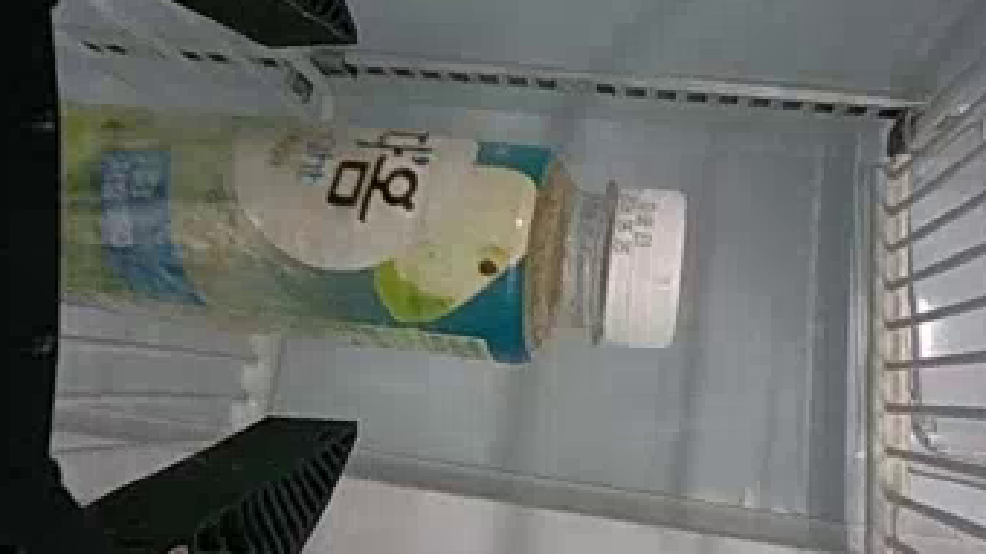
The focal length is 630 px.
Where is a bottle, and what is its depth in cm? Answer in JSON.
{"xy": [413, 239], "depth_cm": 13.7}
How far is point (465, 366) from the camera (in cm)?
30.4
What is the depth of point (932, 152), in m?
0.247
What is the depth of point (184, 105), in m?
0.243
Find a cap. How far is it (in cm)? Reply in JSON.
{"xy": [651, 210], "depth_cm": 14.5}
